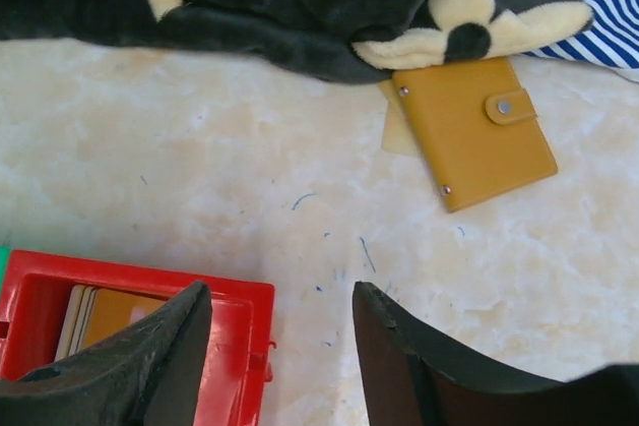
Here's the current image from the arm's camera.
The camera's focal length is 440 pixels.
**Tell me how far into the scene the card holder at pixel (478, 129) sits, measured from the camera.
A: 85.7 cm B: 28.6 cm C: 49.5 cm**
B

**Determine whether the card holder at pixel (478, 129) is wider than 4.4 cm.
A: Yes B: No**
A

